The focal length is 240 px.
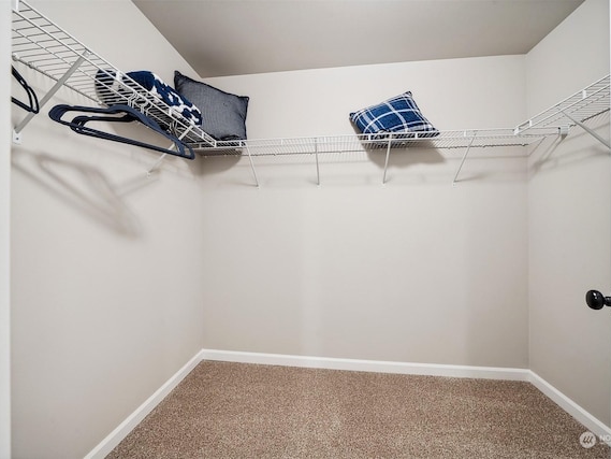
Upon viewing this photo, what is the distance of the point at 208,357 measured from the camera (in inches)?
74.6

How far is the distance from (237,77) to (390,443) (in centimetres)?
246

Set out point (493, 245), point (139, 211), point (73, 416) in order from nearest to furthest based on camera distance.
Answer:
1. point (73, 416)
2. point (139, 211)
3. point (493, 245)

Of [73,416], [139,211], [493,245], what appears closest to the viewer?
[73,416]

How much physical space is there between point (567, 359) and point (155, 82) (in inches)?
100

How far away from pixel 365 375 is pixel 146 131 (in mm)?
2049

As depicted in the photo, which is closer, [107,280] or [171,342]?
[107,280]

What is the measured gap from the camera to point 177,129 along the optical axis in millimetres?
1411

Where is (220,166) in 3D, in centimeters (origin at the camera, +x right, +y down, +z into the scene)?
(-64, -48, 187)

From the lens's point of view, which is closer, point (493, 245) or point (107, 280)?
point (107, 280)

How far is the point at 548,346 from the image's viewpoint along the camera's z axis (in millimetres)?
1407

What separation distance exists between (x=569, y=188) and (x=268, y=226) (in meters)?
1.82

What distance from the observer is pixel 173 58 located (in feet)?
5.18

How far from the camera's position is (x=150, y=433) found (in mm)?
1248

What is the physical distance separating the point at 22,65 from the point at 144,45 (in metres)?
0.68

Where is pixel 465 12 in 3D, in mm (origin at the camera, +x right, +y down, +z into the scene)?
(872, -1175, 1266)

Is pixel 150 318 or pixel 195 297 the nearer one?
pixel 150 318

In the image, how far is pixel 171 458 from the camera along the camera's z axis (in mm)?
1134

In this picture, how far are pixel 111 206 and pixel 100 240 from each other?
0.16m

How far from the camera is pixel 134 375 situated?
1298mm

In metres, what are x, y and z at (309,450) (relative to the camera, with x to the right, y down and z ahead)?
(0.03, 1.04, 1.13)

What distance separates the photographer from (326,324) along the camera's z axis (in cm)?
177

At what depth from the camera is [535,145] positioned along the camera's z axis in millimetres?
1475
